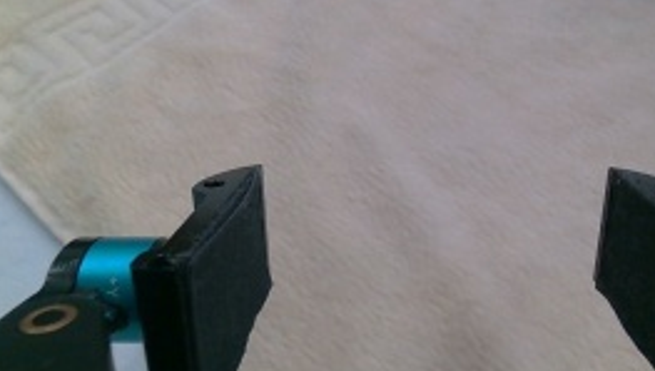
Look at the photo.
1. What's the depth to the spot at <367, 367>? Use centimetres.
about 17.4 centimetres
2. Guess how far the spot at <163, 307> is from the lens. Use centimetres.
about 7.3 centimetres
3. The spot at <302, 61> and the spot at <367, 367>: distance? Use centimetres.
about 14.3 centimetres
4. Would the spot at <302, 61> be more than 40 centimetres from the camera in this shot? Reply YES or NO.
NO
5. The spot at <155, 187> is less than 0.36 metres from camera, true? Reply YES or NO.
YES
